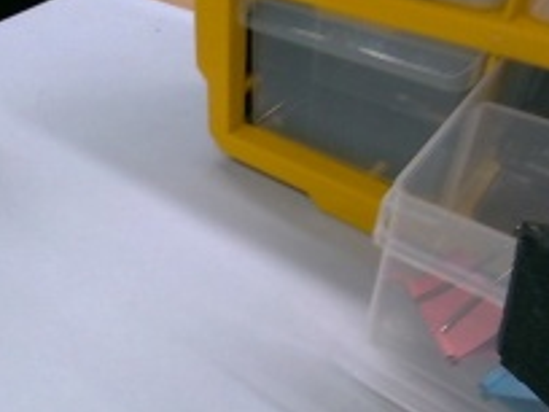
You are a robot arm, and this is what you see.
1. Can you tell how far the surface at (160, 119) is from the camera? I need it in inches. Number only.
15.2
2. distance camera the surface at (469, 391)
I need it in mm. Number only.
218
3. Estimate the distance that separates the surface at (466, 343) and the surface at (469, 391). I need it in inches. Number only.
1.1
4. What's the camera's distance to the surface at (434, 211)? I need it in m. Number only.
0.172
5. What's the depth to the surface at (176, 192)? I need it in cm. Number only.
33.1
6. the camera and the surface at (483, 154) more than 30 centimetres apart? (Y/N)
N
